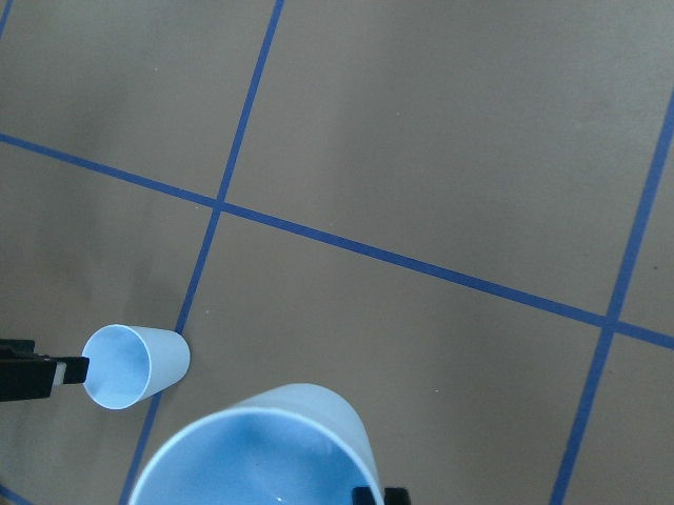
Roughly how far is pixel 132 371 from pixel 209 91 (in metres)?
0.314

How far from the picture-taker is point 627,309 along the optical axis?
0.411 metres

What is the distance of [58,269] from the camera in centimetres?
57.6

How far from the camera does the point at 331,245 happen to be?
1.600ft

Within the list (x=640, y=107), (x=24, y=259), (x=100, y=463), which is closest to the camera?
(x=640, y=107)

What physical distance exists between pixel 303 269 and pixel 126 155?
0.849ft

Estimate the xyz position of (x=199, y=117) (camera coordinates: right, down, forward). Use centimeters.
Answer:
(-15.4, -15.0, 54.4)

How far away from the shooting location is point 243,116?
529 millimetres

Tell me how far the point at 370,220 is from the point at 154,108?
29.0 cm

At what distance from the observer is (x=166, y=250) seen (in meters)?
0.538

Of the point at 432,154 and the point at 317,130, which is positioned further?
the point at 317,130

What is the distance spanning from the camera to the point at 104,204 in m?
0.567

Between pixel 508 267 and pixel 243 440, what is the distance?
0.303m

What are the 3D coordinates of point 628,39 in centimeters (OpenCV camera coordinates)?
(25.9, -18.8, 43.0)

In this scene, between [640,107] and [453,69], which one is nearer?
[640,107]

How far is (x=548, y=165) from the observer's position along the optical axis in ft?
1.440

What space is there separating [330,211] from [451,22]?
22.0 centimetres

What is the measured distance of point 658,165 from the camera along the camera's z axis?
415 millimetres

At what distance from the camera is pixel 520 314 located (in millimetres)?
433

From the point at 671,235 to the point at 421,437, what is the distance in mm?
277

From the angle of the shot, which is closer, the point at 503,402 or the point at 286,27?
the point at 503,402

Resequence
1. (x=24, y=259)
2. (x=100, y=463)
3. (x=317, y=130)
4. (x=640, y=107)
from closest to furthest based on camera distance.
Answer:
(x=640, y=107), (x=317, y=130), (x=100, y=463), (x=24, y=259)

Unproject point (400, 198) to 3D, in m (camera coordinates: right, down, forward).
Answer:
(0.062, -0.051, 0.473)
